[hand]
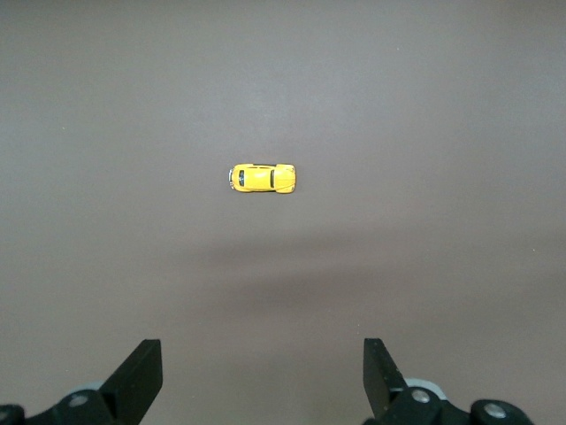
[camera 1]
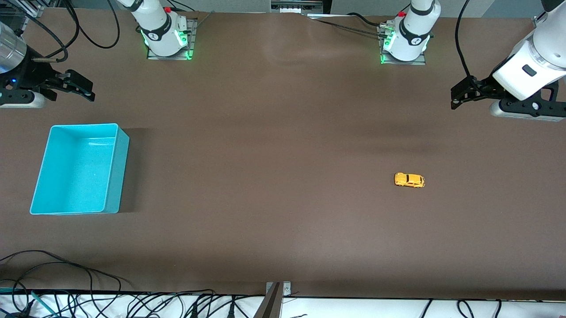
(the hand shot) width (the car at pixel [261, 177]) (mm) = 43
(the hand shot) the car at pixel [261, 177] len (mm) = 110
